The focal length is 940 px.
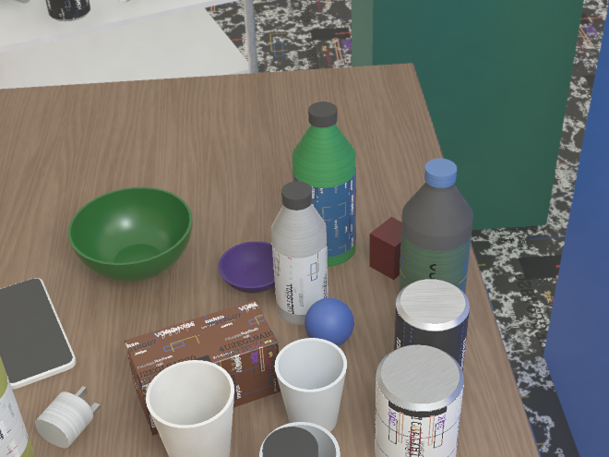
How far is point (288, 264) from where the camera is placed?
0.941 meters

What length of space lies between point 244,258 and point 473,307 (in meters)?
0.261

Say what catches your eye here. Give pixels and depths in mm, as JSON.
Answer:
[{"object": "can", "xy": [417, 414], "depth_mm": 766}, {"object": "ball", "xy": [329, 320], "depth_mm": 933}, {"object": "bowl", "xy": [131, 233], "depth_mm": 1106}, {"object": "bottle", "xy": [329, 178], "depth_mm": 984}]

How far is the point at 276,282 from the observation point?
0.977 meters

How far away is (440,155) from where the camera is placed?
48.16 inches

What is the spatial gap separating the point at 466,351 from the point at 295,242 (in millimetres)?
209

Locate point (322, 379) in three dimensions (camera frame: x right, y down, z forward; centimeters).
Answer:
(1.7, 14.4, 89.2)

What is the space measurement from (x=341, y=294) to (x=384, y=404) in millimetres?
255

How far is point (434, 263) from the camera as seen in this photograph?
919 mm

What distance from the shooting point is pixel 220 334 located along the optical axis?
0.888 meters

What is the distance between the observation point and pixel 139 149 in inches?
49.53

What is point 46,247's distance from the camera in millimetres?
1105

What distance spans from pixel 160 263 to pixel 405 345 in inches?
11.95

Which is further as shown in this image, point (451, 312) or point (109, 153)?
point (109, 153)

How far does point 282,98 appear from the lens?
1346mm

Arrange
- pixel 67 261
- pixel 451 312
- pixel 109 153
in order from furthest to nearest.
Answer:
1. pixel 109 153
2. pixel 67 261
3. pixel 451 312

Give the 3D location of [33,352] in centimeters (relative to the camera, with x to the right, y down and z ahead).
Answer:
(-27.7, 12.6, 96.5)
